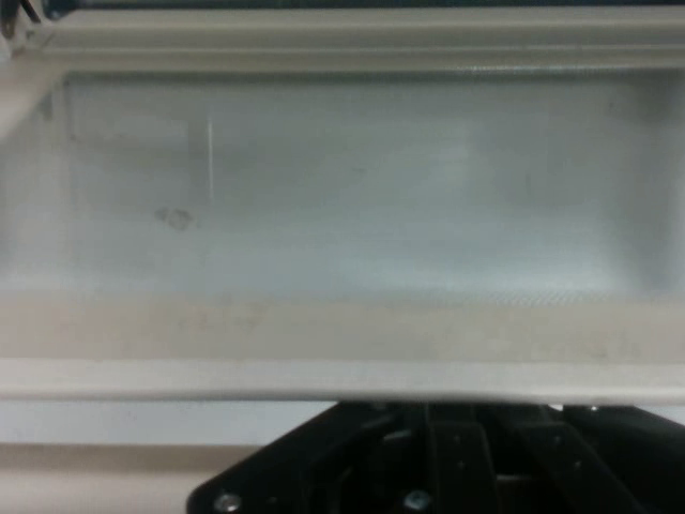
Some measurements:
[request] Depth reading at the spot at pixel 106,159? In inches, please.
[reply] 14.1 inches
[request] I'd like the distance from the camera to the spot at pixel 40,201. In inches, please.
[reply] 13.9 inches
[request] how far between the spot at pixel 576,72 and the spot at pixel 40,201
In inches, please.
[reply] 11.8 inches
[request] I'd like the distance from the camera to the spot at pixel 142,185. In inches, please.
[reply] 13.8 inches
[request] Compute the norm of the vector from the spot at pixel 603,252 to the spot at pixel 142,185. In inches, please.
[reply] 9.6 inches
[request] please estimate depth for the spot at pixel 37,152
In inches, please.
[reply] 14.1 inches
